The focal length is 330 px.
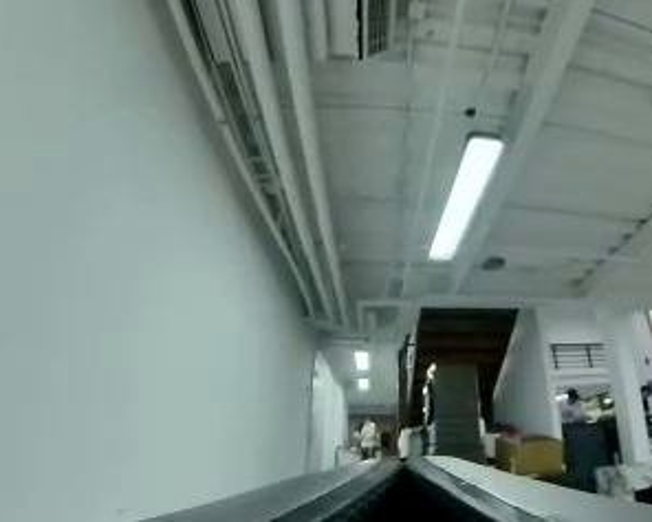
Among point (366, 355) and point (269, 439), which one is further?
point (366, 355)

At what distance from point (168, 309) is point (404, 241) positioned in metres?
2.00

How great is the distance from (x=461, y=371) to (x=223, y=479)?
7.846ft

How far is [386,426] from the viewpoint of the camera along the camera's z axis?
4911mm

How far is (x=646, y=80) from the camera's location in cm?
117.4

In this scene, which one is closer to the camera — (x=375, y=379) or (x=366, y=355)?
(x=366, y=355)

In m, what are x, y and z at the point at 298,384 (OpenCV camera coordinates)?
(-0.314, 1.279, 3.362)

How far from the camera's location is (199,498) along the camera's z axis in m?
1.31

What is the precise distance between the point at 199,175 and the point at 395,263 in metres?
1.97

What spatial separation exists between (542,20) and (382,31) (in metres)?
0.76

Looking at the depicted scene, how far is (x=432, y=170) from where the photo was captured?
2055 mm

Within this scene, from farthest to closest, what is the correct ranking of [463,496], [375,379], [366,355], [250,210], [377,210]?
[375,379] > [366,355] > [377,210] > [250,210] > [463,496]

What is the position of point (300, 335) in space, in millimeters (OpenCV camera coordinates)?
(-284, 799, 3549)

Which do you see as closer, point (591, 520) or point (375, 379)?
point (591, 520)

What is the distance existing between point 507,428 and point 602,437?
1064 millimetres

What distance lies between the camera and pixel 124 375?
1015mm

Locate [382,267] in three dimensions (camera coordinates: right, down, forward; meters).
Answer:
(0.535, 0.060, 3.164)

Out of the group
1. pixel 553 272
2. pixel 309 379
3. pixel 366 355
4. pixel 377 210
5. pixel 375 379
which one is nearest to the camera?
pixel 377 210

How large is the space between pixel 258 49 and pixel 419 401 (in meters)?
3.80

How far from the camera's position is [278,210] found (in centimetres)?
228.1

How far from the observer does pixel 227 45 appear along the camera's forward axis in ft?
4.29

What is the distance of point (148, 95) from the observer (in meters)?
1.14

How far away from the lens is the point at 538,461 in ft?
7.18
